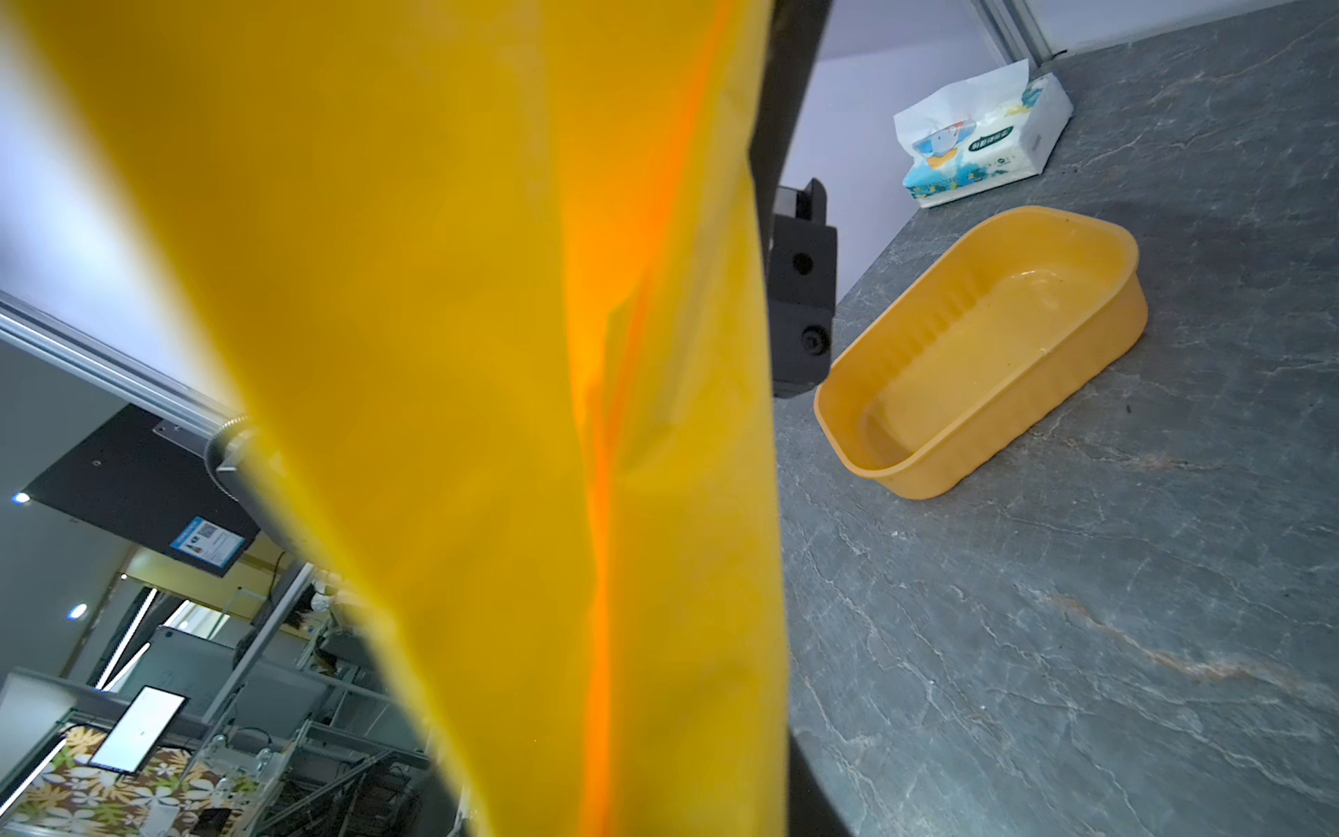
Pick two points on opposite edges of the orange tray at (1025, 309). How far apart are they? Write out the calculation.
Actual size: about 16.5 cm
Edge pixels: (926, 271), (1041, 418)
Size in the image = sqrt((1041 - 926)^2 + (418 - 271)^2) = 187 px
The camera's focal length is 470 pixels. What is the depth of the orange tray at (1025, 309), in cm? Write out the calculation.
Depth = focal length * actual size / size in the image = 470 * 16.5 / 187 = 41.5 cm
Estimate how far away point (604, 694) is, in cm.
7.8
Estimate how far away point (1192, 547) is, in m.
0.26
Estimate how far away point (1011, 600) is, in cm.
31.6
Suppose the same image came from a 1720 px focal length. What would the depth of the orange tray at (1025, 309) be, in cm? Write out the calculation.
Depth = focal length * actual size / size in the image = 1720 * 16.5 / 187 = 151.8 cm
